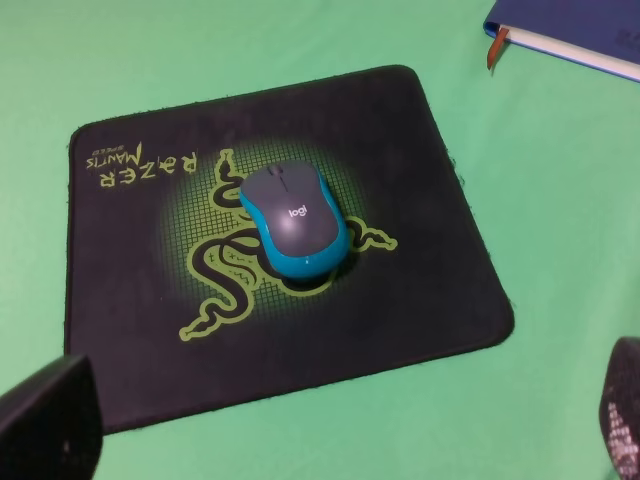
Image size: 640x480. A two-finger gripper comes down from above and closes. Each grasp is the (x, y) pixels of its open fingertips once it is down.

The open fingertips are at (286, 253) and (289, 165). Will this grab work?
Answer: No

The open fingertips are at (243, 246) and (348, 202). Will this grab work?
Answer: Yes

